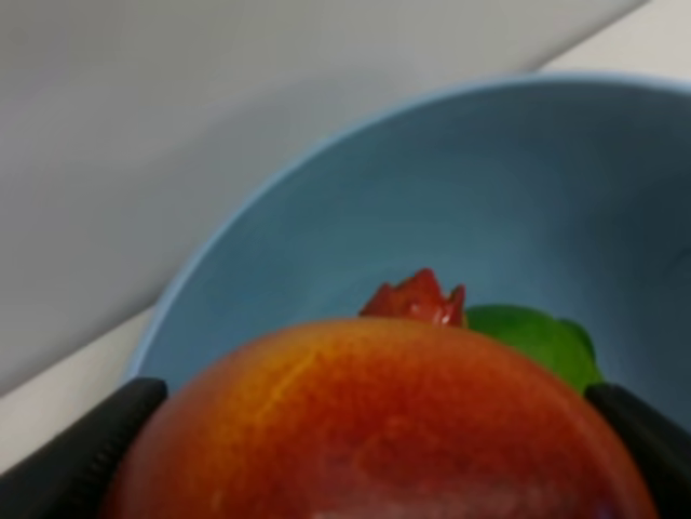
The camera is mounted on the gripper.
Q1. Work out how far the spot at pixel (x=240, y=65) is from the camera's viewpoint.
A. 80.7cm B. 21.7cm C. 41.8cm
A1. B

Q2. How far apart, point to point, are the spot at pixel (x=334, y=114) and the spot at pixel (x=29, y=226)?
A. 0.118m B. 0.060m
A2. A

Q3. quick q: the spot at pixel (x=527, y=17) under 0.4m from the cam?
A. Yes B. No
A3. A

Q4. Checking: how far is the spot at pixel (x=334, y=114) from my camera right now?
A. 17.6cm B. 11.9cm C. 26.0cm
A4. C

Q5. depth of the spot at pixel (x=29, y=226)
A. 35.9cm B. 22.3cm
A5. B

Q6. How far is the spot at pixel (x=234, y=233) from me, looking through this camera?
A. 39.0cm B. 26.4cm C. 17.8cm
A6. C

